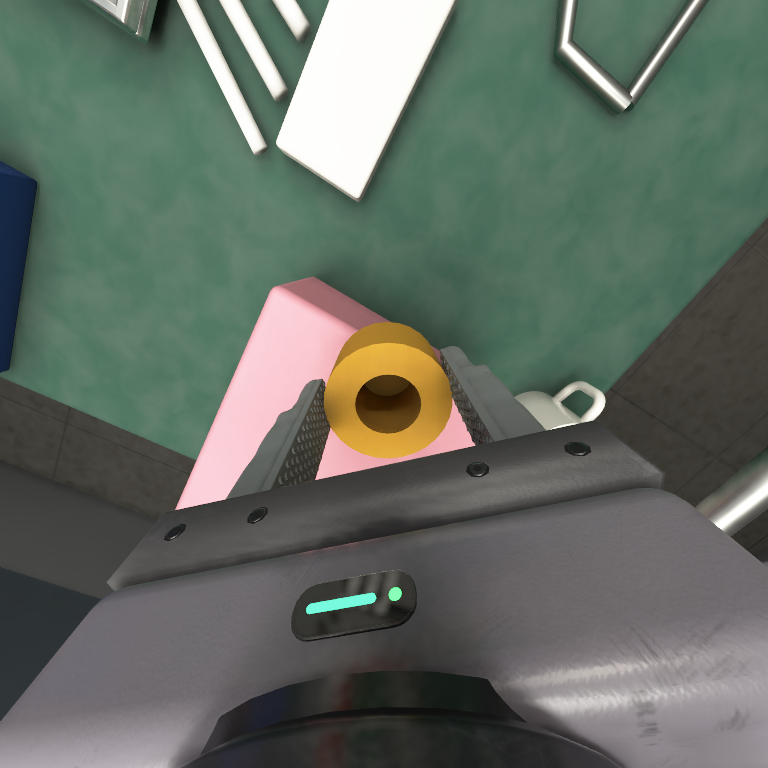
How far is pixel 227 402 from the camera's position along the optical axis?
0.869 ft

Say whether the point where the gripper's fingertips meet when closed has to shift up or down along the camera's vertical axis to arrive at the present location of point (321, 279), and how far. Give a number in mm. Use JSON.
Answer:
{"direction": "up", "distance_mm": 120}

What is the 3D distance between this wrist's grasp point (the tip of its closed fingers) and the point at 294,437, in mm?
74

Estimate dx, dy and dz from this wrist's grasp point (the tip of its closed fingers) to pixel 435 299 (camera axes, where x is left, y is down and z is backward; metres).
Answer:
(-0.061, -0.099, -0.185)

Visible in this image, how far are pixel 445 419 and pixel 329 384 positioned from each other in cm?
6.6

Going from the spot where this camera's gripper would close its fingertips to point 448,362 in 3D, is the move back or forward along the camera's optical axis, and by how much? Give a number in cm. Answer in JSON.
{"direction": "back", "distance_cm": 3.0}

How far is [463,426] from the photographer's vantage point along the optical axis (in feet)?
0.903

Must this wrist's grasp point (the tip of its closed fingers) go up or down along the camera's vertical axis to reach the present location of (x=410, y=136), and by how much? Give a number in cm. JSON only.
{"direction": "up", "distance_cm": 24.6}

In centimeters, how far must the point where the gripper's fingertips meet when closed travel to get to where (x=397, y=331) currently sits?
3.1

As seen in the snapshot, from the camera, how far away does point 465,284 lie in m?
0.364

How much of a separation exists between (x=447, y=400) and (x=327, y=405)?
0.065 meters

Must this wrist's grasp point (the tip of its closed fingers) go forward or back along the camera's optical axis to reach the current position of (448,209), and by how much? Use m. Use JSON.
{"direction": "forward", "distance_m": 0.150}

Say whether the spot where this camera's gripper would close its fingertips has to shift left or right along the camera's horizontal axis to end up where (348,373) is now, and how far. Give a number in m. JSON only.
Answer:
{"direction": "left", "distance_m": 0.019}

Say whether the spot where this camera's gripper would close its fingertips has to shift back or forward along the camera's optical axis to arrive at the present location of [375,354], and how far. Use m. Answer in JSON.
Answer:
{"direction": "back", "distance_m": 0.028}

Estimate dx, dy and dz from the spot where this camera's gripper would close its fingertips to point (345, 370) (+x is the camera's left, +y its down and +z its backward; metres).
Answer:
(0.021, -0.006, 0.024)

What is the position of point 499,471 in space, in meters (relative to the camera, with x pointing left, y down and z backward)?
(-0.024, 0.018, -0.064)

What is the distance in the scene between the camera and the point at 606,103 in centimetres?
29.8

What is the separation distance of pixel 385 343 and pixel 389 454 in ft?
0.219

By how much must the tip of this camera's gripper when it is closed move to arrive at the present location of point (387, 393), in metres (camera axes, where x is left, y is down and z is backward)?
(-0.002, 0.008, -0.036)

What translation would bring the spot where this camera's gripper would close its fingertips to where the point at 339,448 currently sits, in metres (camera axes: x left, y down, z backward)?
(0.041, 0.060, -0.097)
